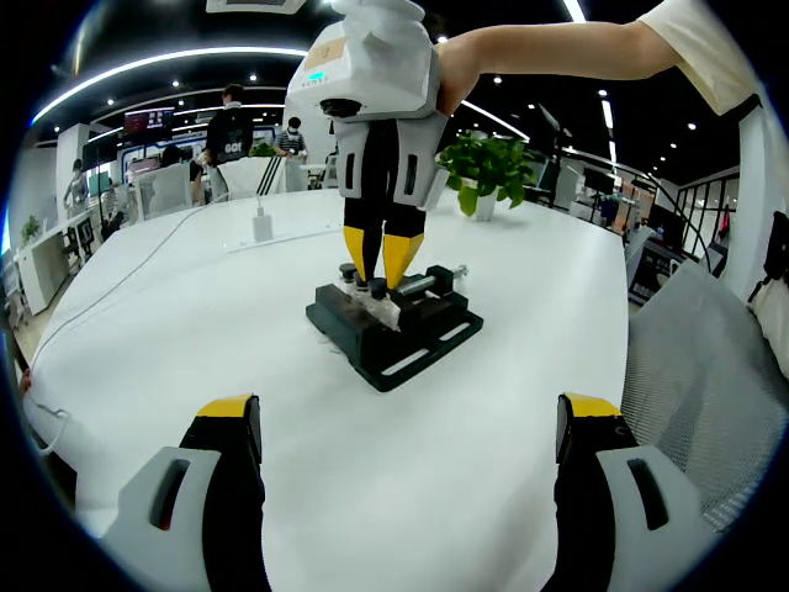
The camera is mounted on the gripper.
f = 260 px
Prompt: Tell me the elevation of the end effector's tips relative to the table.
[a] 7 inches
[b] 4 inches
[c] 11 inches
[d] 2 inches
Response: [d] 2 inches

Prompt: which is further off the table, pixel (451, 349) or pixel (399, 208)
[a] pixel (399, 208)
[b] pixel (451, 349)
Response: [a] pixel (399, 208)

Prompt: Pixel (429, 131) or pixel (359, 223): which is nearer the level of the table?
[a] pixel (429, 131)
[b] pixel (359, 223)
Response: [b] pixel (359, 223)

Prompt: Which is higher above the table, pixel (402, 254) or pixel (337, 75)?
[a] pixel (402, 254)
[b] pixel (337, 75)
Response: [b] pixel (337, 75)

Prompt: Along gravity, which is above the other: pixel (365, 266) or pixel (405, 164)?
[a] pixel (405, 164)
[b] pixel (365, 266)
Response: [a] pixel (405, 164)

